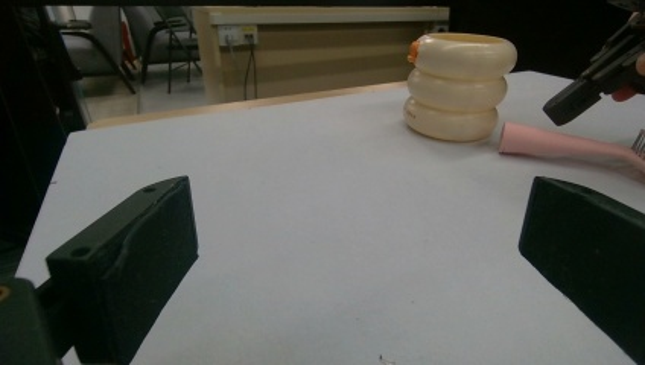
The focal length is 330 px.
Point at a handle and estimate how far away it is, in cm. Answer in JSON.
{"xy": [562, 142], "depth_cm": 31.2}
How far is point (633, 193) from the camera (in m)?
0.273
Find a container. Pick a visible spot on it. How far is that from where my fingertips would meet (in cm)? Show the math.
Where the fingertips would meet: pixel (351, 188), depth ≈ 11.2 cm
Container: pixel (457, 87), depth ≈ 32.5 cm
Forward = object depth - fingertip depth = 32.5 - 11.2 = 21.3 cm
Right of the fingertips ≈ 12.3 cm
Down from the fingertips ≈ -9.6 cm
Distance = sqrt(forward^2 + right^2 + down^2) = sqrt(21.3^2 + 12.3^2 + (-9.6)^2) = 26.4 cm
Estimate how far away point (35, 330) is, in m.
0.045
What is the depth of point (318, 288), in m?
0.182
